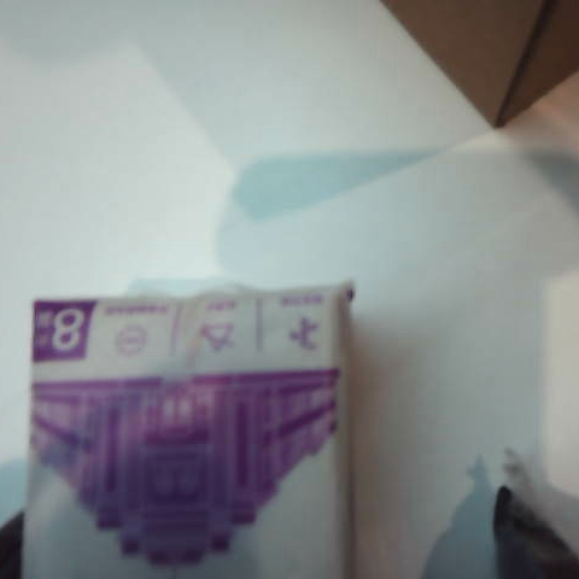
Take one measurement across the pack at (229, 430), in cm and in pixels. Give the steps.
Physical span ≈ 4.7 cm
Edges: (30, 430), (348, 430)
Span in the image = 348 − 30 = 318 px
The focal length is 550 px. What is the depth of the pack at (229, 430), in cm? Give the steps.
Distance = focal length × physical span / span in the image = 550 × 4.7 / 318 = 8.1 cm
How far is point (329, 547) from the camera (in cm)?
7.8
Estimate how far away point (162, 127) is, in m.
0.131
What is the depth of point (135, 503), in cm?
7.8
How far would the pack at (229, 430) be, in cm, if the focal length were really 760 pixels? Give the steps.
Distance = focal length × physical span / span in the image = 760 × 4.7 / 318 = 11.2 cm
